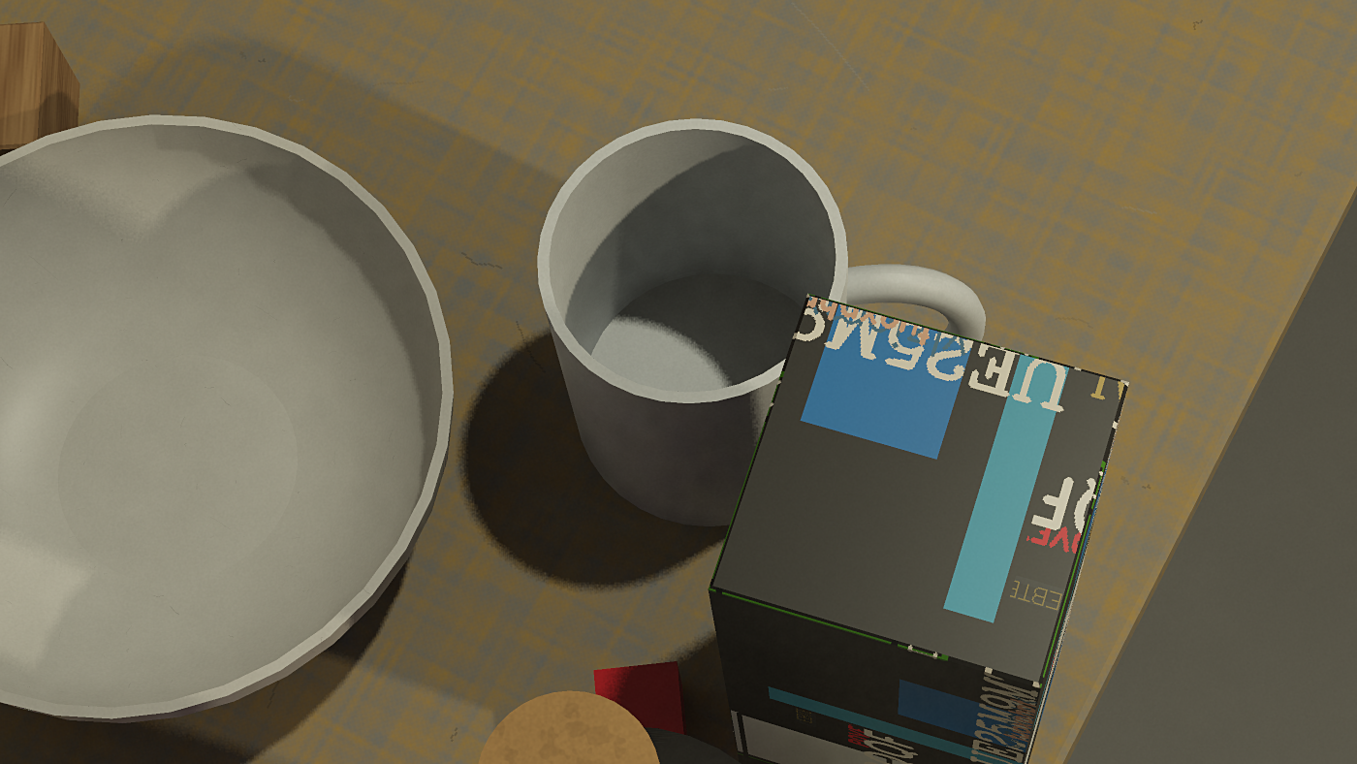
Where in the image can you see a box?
(907,545)

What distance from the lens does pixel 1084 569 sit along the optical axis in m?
0.755

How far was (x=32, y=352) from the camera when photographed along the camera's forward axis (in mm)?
788

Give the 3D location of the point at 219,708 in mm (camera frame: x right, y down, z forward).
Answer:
(-128, 91, 756)

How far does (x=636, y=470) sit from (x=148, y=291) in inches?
6.41

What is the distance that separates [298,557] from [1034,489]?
276 mm

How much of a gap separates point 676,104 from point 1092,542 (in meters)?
0.183

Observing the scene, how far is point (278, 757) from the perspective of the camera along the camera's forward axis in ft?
2.461

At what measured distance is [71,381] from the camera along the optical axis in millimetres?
790

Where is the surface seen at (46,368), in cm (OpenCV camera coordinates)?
(-18.5, -0.4, 79.0)

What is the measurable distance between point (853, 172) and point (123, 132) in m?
0.213

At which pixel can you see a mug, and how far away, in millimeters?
(698,302), 788 millimeters

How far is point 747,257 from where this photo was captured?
0.775 meters

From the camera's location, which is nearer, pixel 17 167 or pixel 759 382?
pixel 759 382

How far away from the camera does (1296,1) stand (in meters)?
0.816

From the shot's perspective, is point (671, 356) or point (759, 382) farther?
point (671, 356)

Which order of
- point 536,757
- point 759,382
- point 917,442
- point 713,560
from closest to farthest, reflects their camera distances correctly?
point 536,757, point 917,442, point 759,382, point 713,560

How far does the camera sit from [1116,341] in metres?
0.779

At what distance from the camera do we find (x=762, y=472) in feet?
1.851
